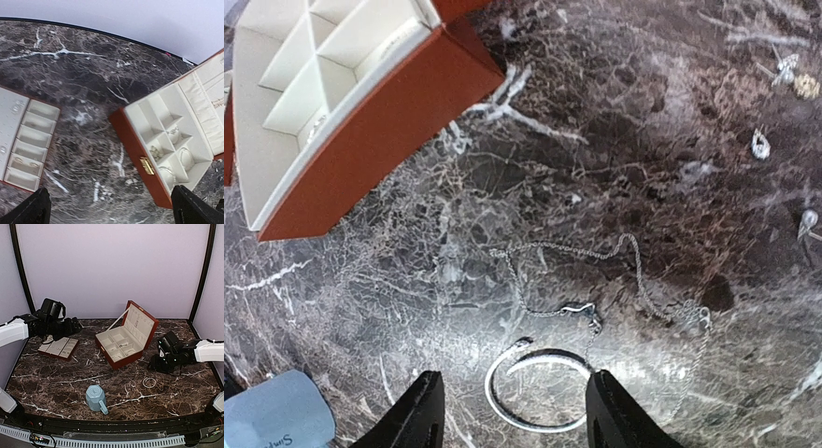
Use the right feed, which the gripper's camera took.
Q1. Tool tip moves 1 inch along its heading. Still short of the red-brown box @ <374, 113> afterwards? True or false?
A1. True

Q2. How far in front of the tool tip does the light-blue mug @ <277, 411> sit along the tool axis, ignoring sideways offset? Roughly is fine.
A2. Around 0.04 metres forward.

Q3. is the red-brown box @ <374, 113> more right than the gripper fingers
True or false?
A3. False

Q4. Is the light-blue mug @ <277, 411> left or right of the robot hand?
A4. Left, as far as I can tell.

